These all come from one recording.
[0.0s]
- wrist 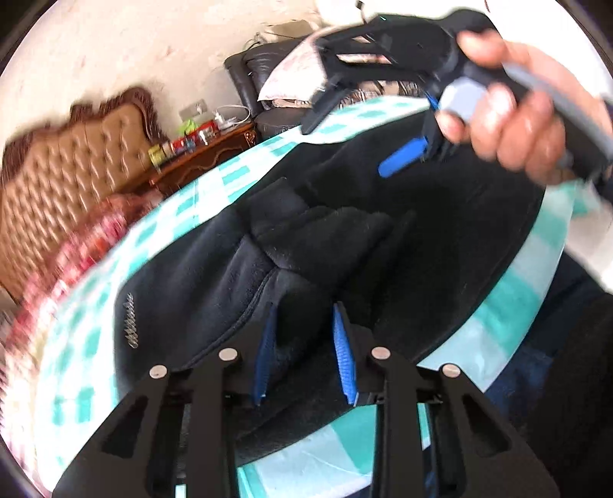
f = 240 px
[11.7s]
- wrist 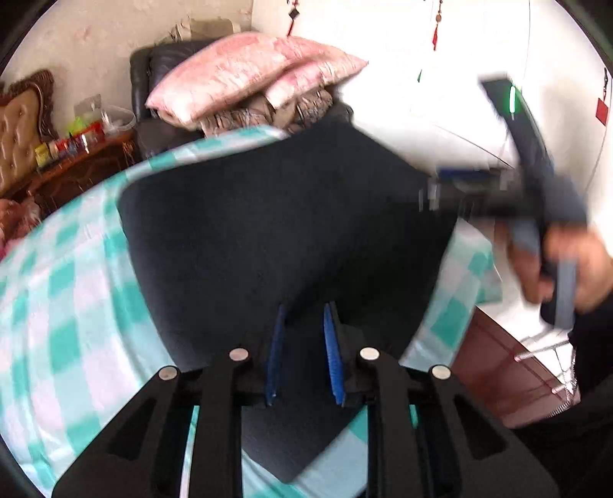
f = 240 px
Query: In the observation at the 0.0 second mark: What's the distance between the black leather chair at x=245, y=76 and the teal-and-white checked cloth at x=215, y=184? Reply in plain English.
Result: Measured in 3D, the distance from the black leather chair at x=245, y=76 to the teal-and-white checked cloth at x=215, y=184 is 1.000 m.
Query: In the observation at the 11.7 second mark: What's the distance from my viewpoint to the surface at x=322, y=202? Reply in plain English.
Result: From the lens, the surface at x=322, y=202 is about 0.210 m away.
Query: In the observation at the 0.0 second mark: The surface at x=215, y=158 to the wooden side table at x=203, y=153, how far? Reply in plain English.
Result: The real-world distance between the surface at x=215, y=158 and the wooden side table at x=203, y=153 is approximately 0.064 m.
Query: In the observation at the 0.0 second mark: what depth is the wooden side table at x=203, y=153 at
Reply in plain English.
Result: The distance between the camera and the wooden side table at x=203, y=153 comes out to 0.968 m.
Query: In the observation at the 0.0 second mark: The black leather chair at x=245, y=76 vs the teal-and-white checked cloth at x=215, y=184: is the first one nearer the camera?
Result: No.
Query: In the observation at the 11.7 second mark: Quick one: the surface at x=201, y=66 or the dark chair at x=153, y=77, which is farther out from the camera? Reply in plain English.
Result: Of the pair the dark chair at x=153, y=77 and the surface at x=201, y=66, the one farther out is the dark chair at x=153, y=77.
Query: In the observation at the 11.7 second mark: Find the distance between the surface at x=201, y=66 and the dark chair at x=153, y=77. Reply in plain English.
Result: The vector from the surface at x=201, y=66 to the dark chair at x=153, y=77 has a length of 0.449 m.
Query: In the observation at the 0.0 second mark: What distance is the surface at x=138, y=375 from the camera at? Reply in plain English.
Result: From the lens, the surface at x=138, y=375 is about 0.126 m away.
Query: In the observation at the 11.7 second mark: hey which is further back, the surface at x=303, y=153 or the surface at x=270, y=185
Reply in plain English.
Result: Of the pair the surface at x=303, y=153 and the surface at x=270, y=185, the one farther out is the surface at x=303, y=153.
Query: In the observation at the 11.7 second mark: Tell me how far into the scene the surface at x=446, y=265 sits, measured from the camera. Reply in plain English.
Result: The estimated depth of the surface at x=446, y=265 from the camera is 0.243 m.
